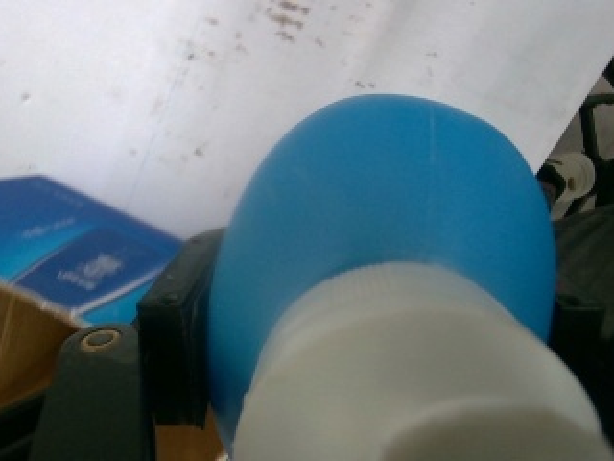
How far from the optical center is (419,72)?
326mm

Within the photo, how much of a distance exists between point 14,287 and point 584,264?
0.510 metres

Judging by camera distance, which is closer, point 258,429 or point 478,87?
point 258,429

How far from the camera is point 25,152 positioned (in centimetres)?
36.2

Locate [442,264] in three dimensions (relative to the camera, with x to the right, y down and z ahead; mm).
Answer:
(25, 6, 78)

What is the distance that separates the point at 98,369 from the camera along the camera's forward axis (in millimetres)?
71

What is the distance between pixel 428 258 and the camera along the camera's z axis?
0.256ft

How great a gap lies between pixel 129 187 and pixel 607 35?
1.312ft

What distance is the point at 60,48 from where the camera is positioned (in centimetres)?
33.8

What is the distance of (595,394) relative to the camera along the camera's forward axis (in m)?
0.079

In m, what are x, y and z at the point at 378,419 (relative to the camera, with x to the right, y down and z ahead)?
(0.008, 0.021, 0.047)

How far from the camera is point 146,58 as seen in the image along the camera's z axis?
0.336m

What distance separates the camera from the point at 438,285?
2.61 inches

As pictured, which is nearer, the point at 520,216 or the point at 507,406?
the point at 507,406

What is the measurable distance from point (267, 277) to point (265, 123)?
0.278m

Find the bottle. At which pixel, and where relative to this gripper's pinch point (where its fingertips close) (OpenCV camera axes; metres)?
(388, 214), offset (0.006, -0.010, -0.032)

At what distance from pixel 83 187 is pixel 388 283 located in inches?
14.55

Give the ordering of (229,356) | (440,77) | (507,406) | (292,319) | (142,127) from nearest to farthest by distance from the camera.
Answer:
1. (507,406)
2. (292,319)
3. (229,356)
4. (440,77)
5. (142,127)
